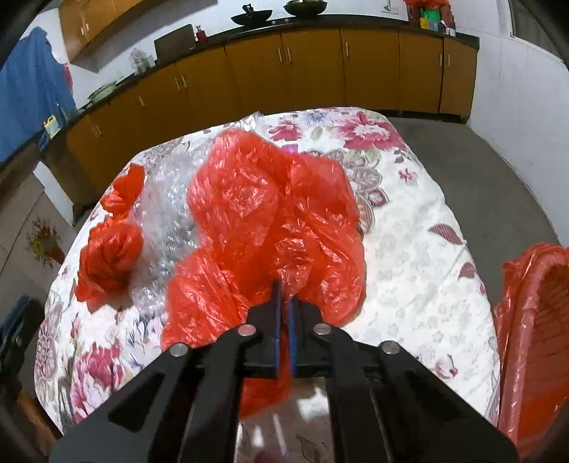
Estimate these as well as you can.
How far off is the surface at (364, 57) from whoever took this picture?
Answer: about 1050 millimeters
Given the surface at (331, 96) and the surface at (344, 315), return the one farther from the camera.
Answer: the surface at (331, 96)
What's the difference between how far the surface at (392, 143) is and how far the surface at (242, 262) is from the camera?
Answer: about 142 millimeters
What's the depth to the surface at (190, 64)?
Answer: about 1100 millimeters
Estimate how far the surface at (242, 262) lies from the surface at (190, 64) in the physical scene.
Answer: about 1666 millimeters
